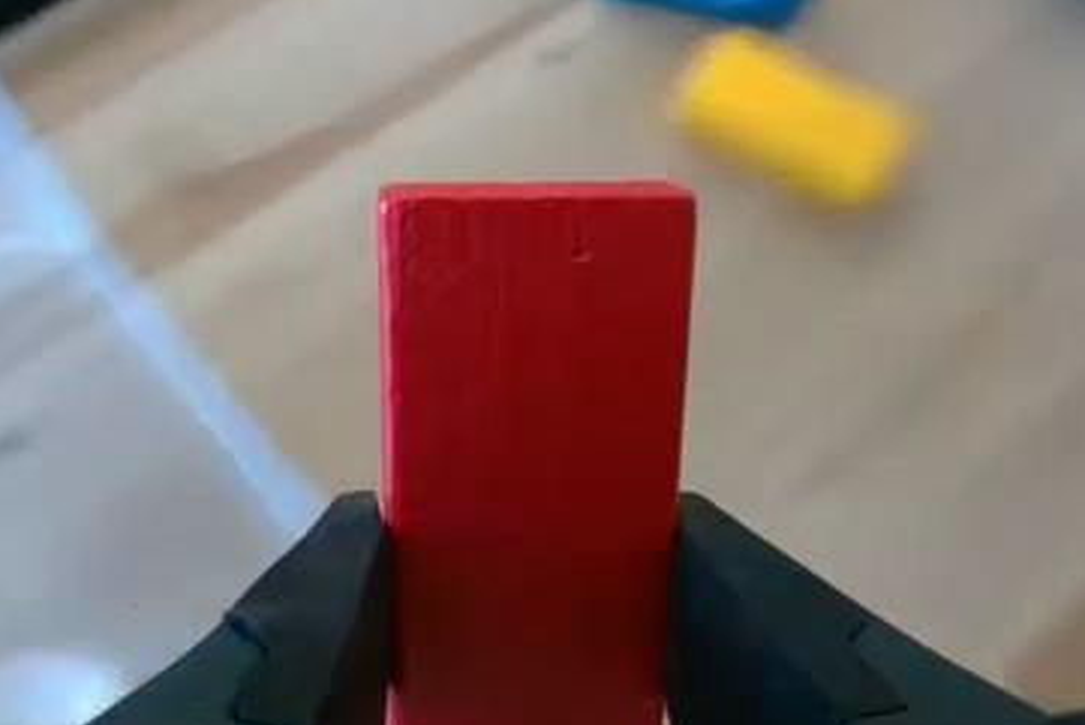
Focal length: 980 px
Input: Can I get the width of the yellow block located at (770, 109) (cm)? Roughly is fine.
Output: About 3 cm
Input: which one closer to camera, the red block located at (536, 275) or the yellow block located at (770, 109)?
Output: The red block
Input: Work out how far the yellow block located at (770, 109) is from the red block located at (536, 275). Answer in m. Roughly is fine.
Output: About 0.22 m
